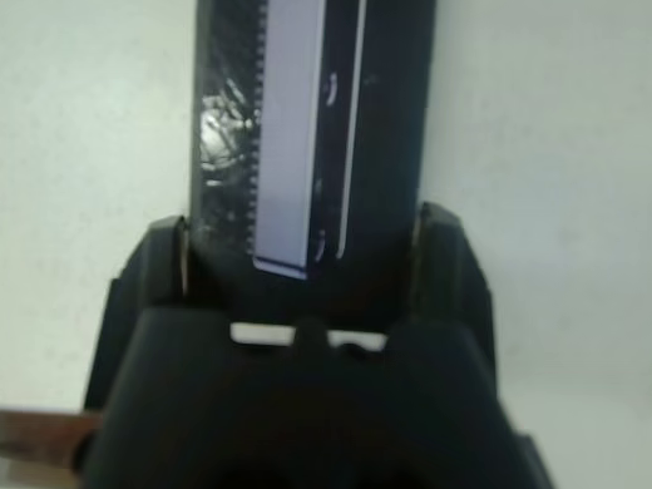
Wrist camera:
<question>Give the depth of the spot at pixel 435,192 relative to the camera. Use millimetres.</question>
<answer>109</answer>
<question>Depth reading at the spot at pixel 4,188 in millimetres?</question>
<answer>95</answer>
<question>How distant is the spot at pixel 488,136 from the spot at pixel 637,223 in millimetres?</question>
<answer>52</answer>
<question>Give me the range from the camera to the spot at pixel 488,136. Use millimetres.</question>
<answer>109</answer>
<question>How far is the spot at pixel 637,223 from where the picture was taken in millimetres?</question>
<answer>117</answer>
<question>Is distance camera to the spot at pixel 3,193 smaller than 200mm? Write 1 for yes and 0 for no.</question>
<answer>1</answer>
